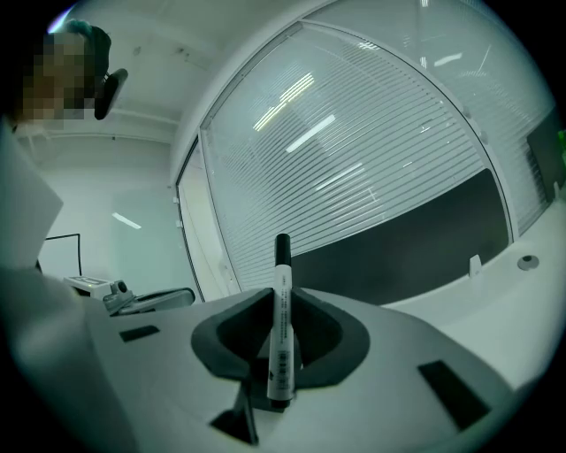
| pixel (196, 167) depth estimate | 53.0 in |
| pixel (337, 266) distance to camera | 15.2 in |
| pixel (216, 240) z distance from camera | 68.4 in |
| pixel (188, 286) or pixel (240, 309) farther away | pixel (188, 286) |
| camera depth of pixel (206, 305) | 2.5 in |
